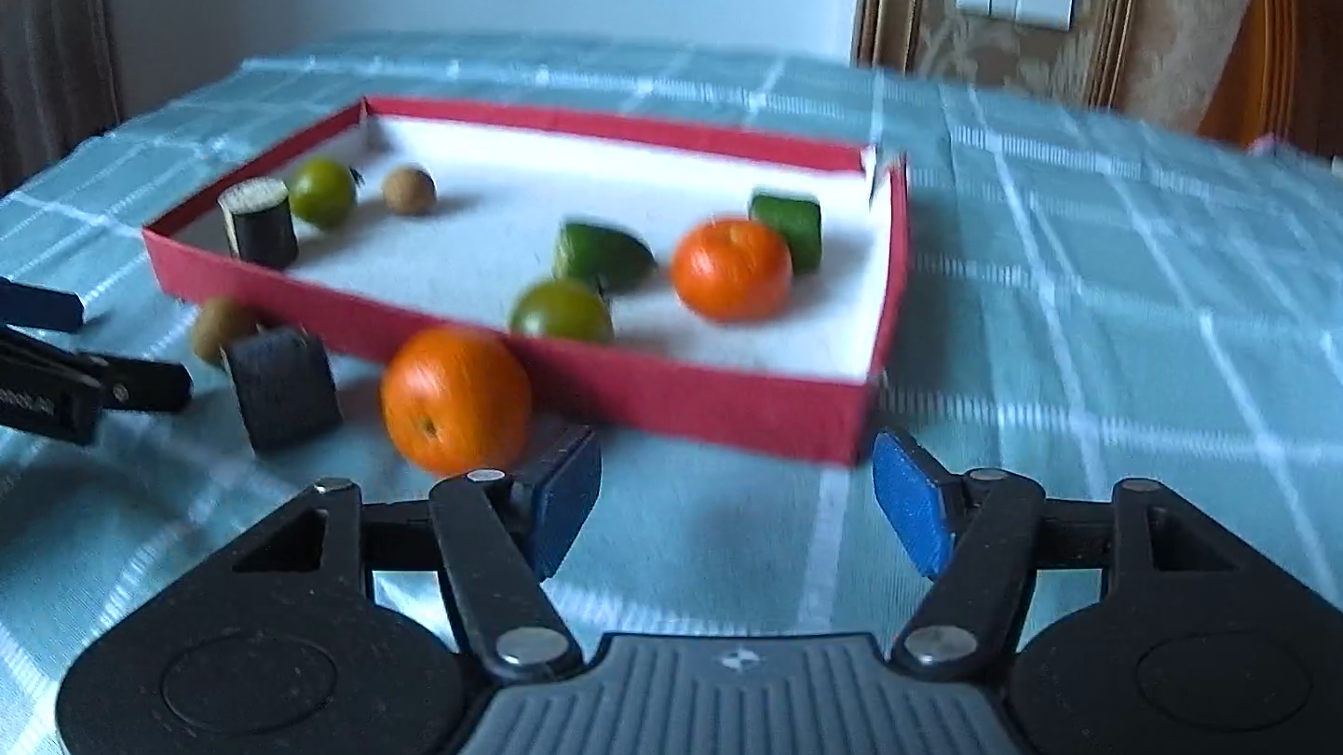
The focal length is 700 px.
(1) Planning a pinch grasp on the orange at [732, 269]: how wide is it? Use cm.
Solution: 4.5
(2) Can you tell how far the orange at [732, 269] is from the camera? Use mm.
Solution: 247
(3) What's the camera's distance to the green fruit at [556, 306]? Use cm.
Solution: 21.3
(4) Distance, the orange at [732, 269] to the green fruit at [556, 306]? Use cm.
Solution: 6.6
